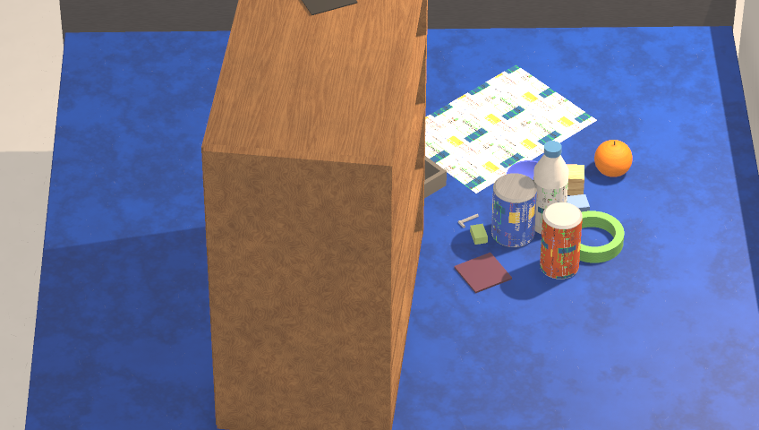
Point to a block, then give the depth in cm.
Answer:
[479,234], 478.6 cm

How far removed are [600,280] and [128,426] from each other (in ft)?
2.763

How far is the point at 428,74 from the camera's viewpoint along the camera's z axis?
16.814 ft

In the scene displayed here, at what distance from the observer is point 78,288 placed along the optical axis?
4704 mm

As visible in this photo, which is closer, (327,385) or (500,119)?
(327,385)

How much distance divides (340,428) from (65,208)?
728mm

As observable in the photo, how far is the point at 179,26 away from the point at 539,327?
1.042m

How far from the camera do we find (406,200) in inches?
174.09

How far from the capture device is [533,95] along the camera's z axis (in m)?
5.082

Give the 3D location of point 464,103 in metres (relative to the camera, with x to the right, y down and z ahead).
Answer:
(0.154, -0.201, 5.064)

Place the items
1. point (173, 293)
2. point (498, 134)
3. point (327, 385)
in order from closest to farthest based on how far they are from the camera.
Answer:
1. point (327, 385)
2. point (173, 293)
3. point (498, 134)

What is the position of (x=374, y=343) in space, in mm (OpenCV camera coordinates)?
(-8, 197, 4297)

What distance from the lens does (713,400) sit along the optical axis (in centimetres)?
451.5

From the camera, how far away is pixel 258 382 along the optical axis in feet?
14.388

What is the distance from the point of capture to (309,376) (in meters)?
4.362

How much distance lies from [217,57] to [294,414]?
38.00 inches

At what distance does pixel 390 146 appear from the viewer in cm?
408.4

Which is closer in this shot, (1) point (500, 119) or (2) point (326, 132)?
(2) point (326, 132)
